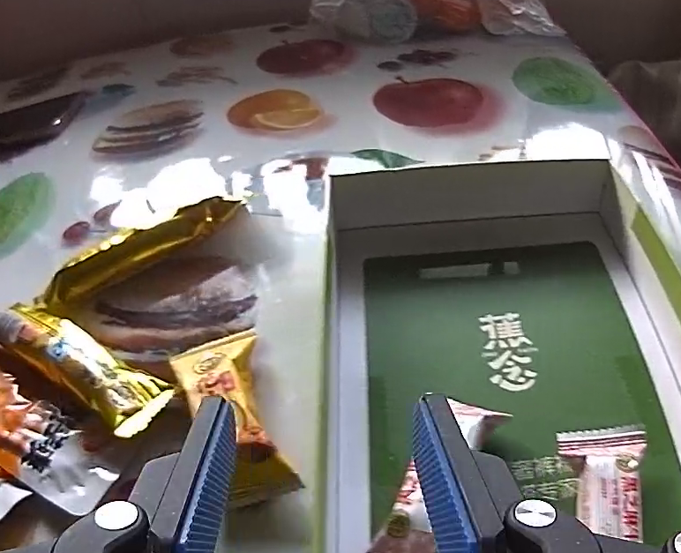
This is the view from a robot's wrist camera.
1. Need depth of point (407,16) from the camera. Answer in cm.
Roughly 46.5 centimeters.
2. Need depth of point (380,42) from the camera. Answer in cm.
Roughly 48.6 centimeters.
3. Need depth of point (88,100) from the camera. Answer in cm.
Roughly 48.0 centimeters.
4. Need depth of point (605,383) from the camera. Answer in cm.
Roughly 20.0 centimeters.
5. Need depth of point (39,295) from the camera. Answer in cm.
Roughly 27.9 centimeters.
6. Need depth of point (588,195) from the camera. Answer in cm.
Roughly 26.6 centimeters.
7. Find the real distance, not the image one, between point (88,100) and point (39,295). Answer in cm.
Around 28.5 centimeters.
